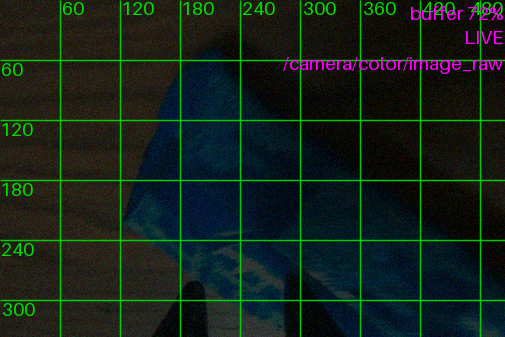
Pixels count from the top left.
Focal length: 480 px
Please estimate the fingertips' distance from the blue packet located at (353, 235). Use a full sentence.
The straight-line distance between the gripper tips and the blue packet located at (353, 235) is 1.5 in.

